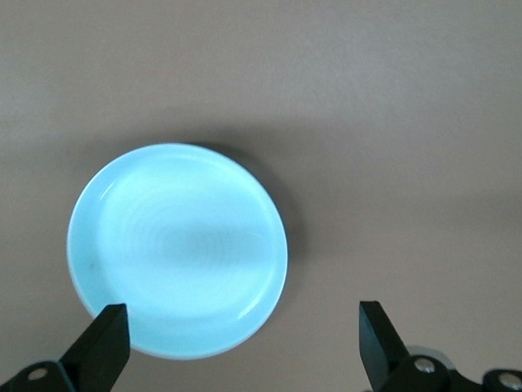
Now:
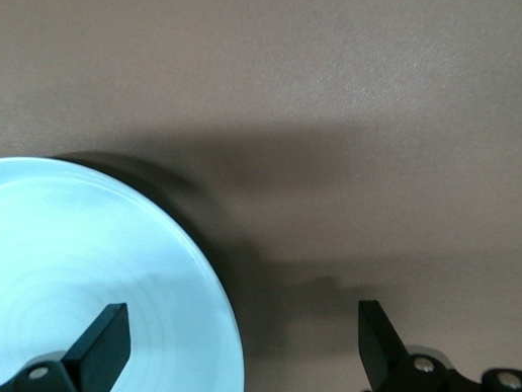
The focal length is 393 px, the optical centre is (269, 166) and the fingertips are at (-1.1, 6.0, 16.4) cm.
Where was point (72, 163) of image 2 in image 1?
[195, 148]
